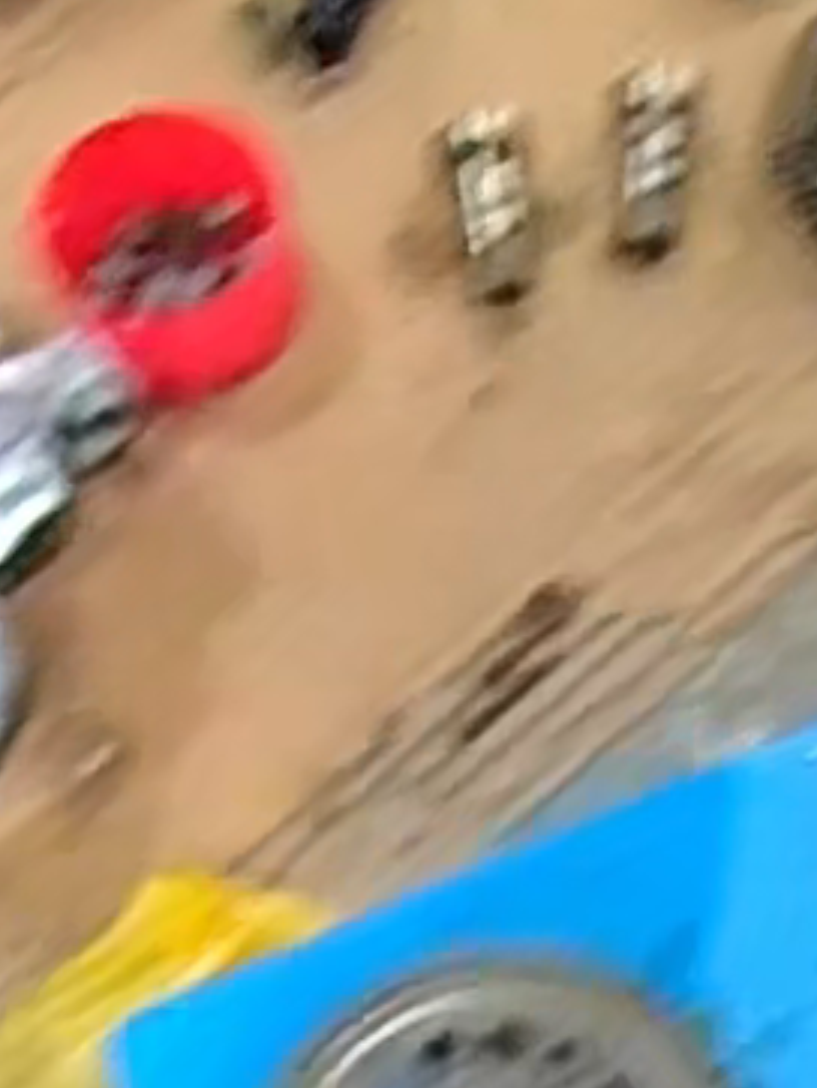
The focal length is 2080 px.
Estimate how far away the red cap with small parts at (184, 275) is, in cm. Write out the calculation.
Endpoints: (110, 119), (241, 384)
Actual size ~ 7.9 cm
Size in the image = sqrt((241 - 110)**2 + (384 - 119)**2) = 296 px
Distance = focal length * actual size / size in the image = 2080 * 7.9 / 296 = 55.5 cm
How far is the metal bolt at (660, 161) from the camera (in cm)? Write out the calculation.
Endpoints: (653, 62), (653, 262)
Actual size ~ 5.7 cm
Size in the image = 262 - 62 = 200 px
Distance = focal length * actual size / size in the image = 2080 * 5.7 / 200 = 59.3 cm
